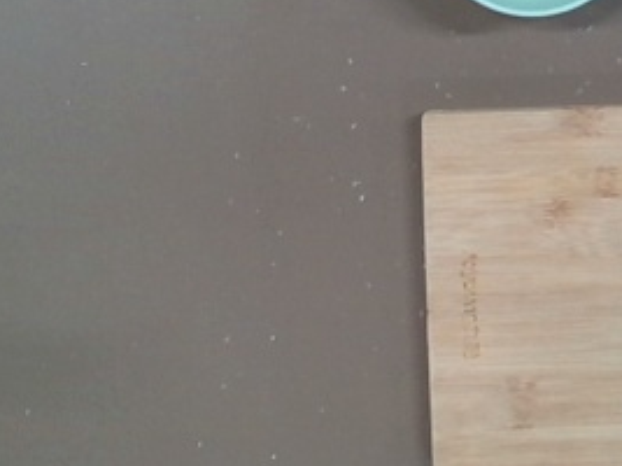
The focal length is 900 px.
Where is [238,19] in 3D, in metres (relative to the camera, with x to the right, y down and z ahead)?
(-0.042, -0.128, 0.543)

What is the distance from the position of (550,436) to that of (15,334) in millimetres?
350

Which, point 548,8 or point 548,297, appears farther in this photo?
point 548,297

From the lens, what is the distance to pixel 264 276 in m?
0.581

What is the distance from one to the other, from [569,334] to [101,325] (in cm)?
29.7

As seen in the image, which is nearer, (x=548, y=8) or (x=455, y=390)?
(x=548, y=8)

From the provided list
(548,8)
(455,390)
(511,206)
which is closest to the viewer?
(548,8)

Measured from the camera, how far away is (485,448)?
57.8 centimetres

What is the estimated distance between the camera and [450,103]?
0.539 meters

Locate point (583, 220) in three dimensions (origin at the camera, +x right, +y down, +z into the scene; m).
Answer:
(0.165, -0.008, 0.531)

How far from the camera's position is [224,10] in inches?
21.37

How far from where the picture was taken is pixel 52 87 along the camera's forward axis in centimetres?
56.8

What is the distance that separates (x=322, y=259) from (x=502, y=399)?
144 mm

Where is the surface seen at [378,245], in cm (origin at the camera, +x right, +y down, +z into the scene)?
(4.3, 0.8, 56.6)

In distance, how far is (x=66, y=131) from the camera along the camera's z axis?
57.4 centimetres

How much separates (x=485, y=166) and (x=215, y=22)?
18.4cm

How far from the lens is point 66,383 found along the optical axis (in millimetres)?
616

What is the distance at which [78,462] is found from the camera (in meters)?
0.630

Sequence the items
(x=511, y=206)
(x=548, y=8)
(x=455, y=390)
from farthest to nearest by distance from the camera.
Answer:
(x=455, y=390)
(x=511, y=206)
(x=548, y=8)

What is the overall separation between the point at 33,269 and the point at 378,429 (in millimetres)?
243

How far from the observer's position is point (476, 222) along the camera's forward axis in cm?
54.1

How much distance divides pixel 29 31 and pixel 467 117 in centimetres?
26.9

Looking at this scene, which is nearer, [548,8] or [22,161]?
[548,8]
